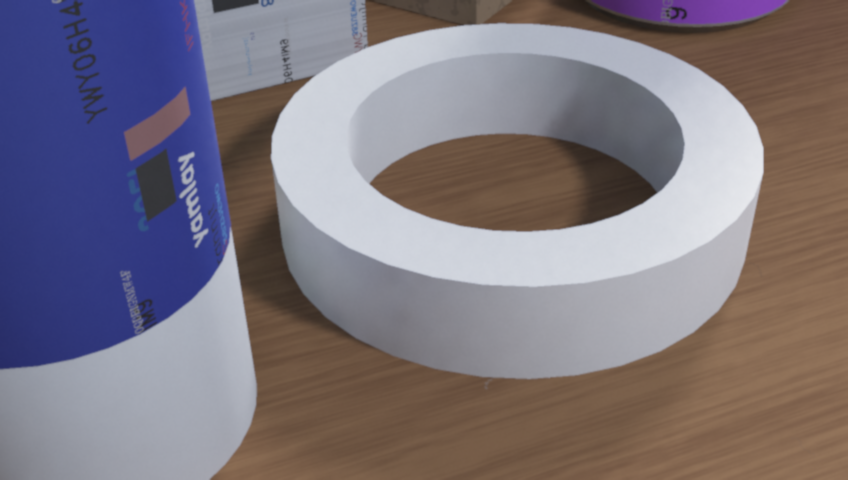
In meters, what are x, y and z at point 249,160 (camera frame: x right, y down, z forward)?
(-0.046, -0.021, 0.277)

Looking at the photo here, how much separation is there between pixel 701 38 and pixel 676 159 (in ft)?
0.314

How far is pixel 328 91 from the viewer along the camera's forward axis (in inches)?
10.09

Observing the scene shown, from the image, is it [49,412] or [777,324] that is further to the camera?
[777,324]

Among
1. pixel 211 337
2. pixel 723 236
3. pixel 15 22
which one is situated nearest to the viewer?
pixel 15 22

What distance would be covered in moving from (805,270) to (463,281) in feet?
0.284

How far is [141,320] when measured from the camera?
0.164 meters

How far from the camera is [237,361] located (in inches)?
7.56

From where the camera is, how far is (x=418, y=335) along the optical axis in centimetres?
21.1

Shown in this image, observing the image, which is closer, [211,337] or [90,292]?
[90,292]

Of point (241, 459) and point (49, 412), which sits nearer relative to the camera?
point (49, 412)

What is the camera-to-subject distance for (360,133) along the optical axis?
0.838ft

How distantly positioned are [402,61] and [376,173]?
0.095ft

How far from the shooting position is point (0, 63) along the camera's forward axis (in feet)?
0.430

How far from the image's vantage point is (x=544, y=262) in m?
0.202

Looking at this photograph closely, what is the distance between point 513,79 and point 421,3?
3.06 inches

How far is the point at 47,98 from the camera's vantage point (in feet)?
0.447

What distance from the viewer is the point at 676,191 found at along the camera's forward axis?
220 mm

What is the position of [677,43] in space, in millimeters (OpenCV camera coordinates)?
(78, -60, 324)

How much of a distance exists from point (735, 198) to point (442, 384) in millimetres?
71

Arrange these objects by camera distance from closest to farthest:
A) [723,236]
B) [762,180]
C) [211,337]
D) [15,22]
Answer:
[15,22] < [211,337] < [723,236] < [762,180]

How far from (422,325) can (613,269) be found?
0.039 metres

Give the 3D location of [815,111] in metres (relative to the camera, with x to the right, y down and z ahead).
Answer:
(0.107, -0.035, 0.291)
